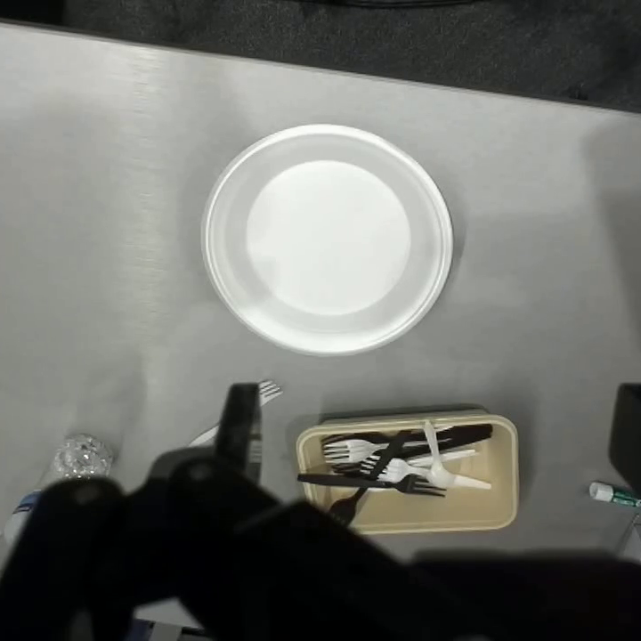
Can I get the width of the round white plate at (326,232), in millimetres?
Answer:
Somewhere near 227 millimetres.
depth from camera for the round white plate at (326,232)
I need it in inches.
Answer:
Looks like 24 inches.
